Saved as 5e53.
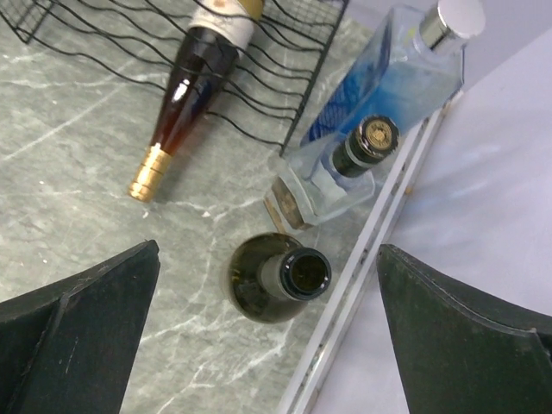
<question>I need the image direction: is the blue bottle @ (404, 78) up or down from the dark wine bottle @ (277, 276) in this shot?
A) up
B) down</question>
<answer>A) up</answer>
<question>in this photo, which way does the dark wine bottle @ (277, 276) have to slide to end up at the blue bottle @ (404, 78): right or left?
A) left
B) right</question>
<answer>B) right</answer>
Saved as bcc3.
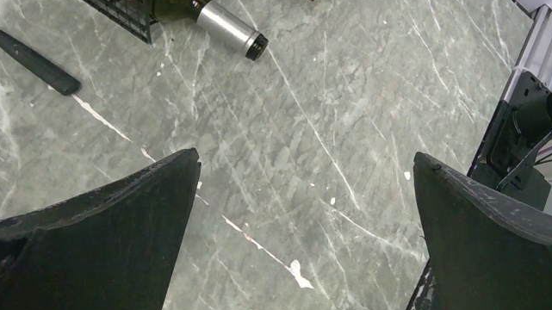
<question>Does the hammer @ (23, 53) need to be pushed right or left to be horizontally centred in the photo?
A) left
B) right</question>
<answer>B) right</answer>
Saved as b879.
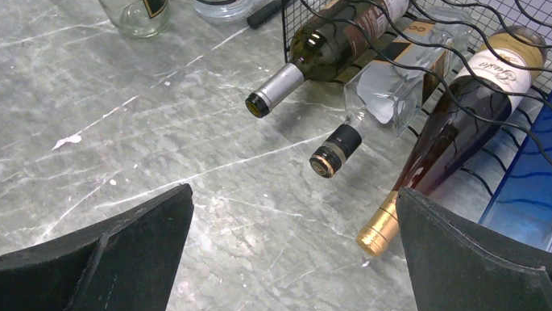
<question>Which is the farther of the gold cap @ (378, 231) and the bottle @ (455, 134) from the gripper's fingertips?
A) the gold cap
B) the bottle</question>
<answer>B) the bottle</answer>
